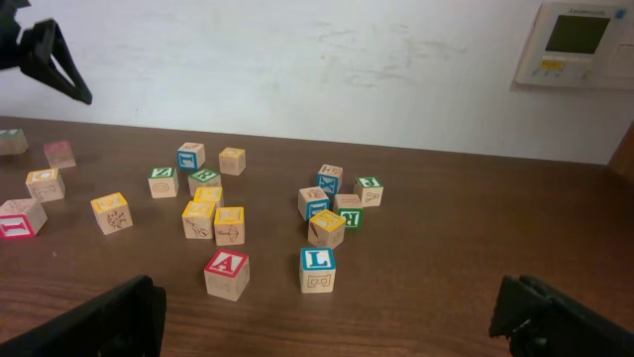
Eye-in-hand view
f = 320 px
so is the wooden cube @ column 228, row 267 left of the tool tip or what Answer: Yes.
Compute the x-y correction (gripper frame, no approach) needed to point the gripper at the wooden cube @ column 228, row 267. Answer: 7.7 cm left, 12.0 cm down.
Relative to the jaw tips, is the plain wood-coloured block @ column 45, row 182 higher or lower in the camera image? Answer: Higher.
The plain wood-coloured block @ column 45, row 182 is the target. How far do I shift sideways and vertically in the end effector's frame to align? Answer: 33.4 cm left, 9.8 cm down.
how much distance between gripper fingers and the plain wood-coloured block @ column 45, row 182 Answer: Around 44.6 cm.
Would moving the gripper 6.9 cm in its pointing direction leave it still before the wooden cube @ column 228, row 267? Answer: Yes.
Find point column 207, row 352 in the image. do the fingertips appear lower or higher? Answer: Higher.
